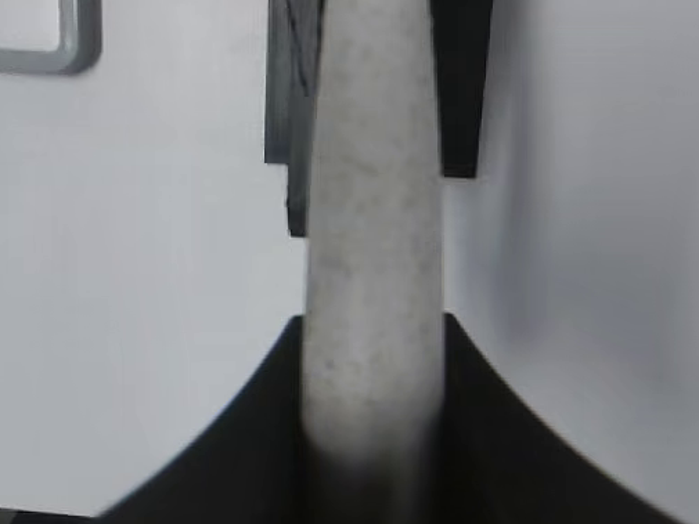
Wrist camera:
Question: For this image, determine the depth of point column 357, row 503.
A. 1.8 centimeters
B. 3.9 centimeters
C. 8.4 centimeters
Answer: C

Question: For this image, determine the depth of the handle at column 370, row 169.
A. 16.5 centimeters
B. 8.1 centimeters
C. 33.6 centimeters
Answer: B

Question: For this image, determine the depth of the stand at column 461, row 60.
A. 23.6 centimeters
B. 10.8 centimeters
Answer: A

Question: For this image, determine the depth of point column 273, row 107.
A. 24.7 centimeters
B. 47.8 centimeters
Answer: A

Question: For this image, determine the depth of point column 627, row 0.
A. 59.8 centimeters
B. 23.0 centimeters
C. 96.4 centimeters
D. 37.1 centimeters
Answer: B

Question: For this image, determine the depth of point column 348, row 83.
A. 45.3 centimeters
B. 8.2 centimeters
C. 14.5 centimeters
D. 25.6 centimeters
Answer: B

